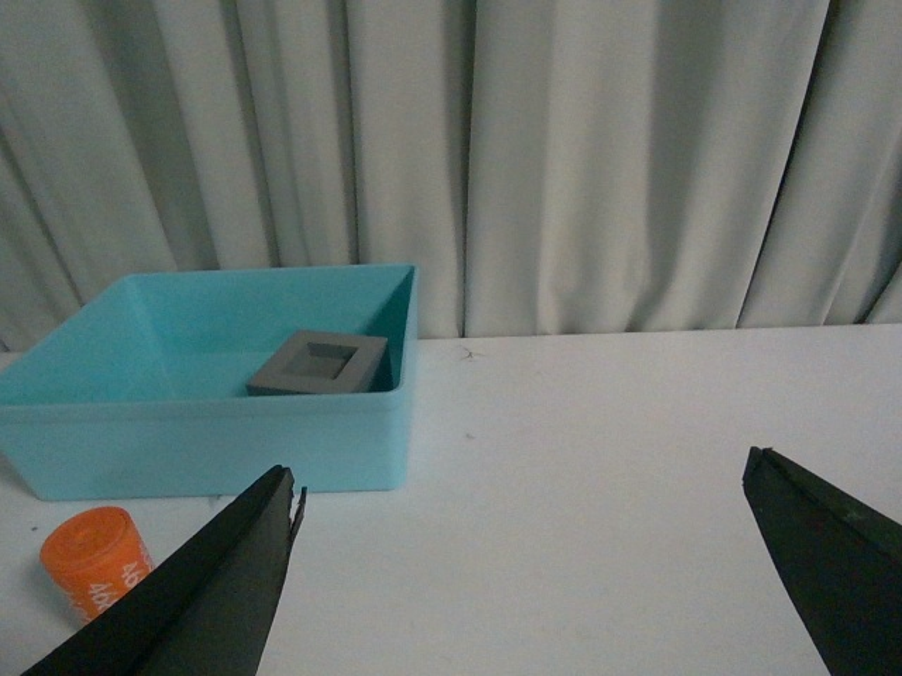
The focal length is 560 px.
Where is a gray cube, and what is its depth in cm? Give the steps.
Pixel: (314, 362)
Endpoints: (265, 363), (380, 361)
Size in the image = sqrt((380 - 265)^2 + (363 - 361)^2) = 115 px
Actual size ≈ 9.7 cm
Distance = focal length * actual size / size in the image = 560 * 9.7 / 115 = 47.2 cm
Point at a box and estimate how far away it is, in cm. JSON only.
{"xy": [155, 351], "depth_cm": 62.7}
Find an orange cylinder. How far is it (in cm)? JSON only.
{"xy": [95, 556], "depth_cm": 30.6}
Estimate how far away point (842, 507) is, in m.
0.08
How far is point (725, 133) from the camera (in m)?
0.53
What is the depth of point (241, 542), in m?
0.08
